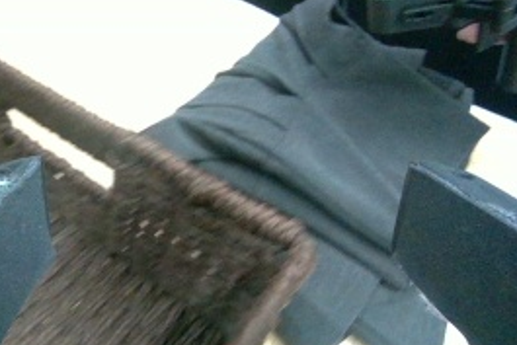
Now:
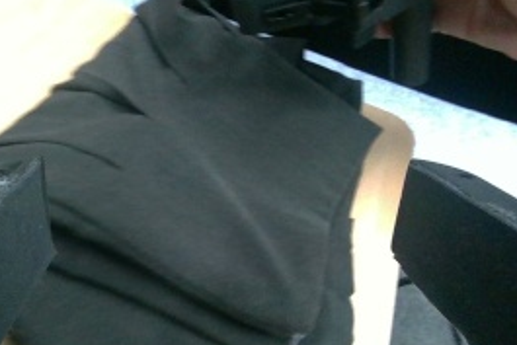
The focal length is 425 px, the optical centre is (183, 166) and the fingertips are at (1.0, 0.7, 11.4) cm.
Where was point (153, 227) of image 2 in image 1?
[315, 170]
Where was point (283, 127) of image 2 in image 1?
[405, 118]
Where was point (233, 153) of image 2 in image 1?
[364, 132]
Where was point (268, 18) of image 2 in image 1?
[405, 19]
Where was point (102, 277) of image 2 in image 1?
[277, 201]
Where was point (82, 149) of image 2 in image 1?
[258, 113]
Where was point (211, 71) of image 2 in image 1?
[348, 69]
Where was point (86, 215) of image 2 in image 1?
[272, 152]
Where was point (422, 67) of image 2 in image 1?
out of view
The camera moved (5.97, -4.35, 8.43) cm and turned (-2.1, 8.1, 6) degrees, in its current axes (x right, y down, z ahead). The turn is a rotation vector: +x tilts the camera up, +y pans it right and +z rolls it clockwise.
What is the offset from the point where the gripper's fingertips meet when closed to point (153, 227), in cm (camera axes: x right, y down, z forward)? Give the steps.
Match in image 1: (315, 170)
Lens distortion: small
Corrected for the turn = (315, 170) rotated by (2.1, -8.1, -6) degrees = (251, 144)
Parallax in x = 251 − 153 = 98 px
Pixels from centre = 251 − 183 = 68 px
Depth = (focal length × move right − pixels from centre × move ahead) / parallax = (425 × 5.97 − 68 × 8.43) / 98 = (2537.25 − 573.24) / 98 = 1964.01 / 98 = 20.0 cm
Right of the camera = (x − centre x) × depth / focal length = (153 − 183) × 20.0 / 425 = -1.4 cm
Down from the camera = (y − centre y) × depth / focal length = (227 − 166) × 20.0 / 425 = 2.9 cm
From the fingertips = (right, down, depth) − fingertips = (-1.4, 2.9, 20.0) − (1.0, 0.7, 11.4) = (-2.4, 2.2, 8.6) cm
If I closed now, would that point be between the fingertips? no
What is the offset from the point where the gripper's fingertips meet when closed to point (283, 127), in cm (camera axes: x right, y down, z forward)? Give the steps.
Match in image 1: (405, 118)
Lens distortion: small
Corrected for the turn = (405, 118) rotated by (2.1, -8.1, -6) degrees = (328, 87)
Parallax in x = 328 − 283 = 45 px
Pixels from centre = 328 − 183 = 145 px
Depth = (focal length × move right − pixels from centre × move ahead) / parallax = (425 × 5.97 − 145 × 8.43) / 45 = (2537.25 − 1222.35) / 45 = 1314.9 / 45 = 29.2 cm
Right of the camera = (x − centre x) × depth / focal length = (283 − 183) × 29.2 / 425 = 6.9 cm
Down from the camera = (y − centre y) × depth / focal length = (127 − 166) × 29.2 / 425 = -2.7 cm
From the fingertips = (right, down, depth) − fingertips = (6.9, -2.7, 29.2) − (1.0, 0.7, 11.4) = (5.9, -3.4, 17.8) cm
If I closed now, would that point be between the fingertips? no
